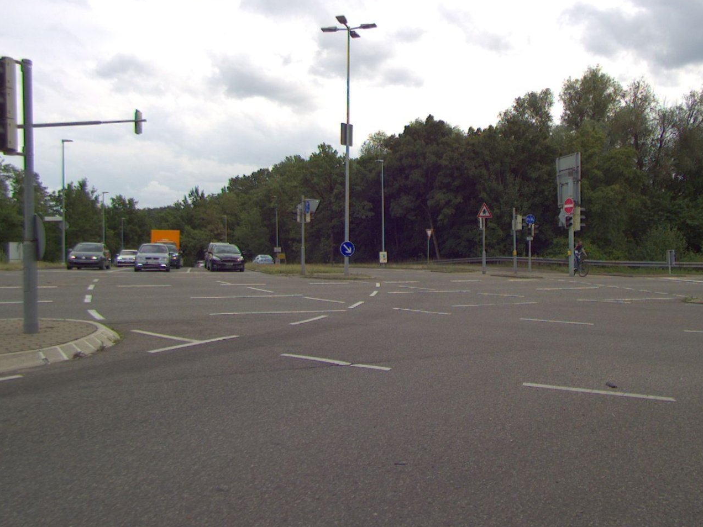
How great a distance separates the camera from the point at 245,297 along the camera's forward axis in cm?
1330

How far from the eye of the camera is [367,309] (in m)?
11.6

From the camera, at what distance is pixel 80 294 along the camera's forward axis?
41.9 feet

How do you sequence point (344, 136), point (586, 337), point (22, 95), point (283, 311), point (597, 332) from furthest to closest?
point (344, 136), point (283, 311), point (597, 332), point (586, 337), point (22, 95)

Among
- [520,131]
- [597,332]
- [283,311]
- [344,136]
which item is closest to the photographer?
[597,332]

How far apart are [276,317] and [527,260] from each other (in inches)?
1318

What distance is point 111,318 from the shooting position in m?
9.33

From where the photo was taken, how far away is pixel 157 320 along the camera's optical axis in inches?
367

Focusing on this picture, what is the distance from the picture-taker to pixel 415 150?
153 ft

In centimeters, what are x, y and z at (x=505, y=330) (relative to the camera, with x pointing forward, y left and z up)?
(890, -254, -106)

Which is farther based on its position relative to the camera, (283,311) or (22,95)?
(283,311)

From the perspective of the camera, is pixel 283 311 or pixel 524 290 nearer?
pixel 283 311

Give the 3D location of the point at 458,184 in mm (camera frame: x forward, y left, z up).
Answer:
(46571, -9346, 6539)

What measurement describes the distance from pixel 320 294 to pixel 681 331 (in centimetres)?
830

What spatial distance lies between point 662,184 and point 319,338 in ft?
186

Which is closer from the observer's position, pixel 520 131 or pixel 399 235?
pixel 520 131

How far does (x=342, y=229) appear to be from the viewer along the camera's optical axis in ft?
209

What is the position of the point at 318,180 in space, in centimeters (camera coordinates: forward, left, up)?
(4952, 293, 728)

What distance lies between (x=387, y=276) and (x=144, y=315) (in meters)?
12.7

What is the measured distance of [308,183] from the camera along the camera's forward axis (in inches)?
2016

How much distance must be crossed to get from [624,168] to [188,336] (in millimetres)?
42918

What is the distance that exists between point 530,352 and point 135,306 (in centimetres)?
765

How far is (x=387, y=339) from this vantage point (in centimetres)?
786
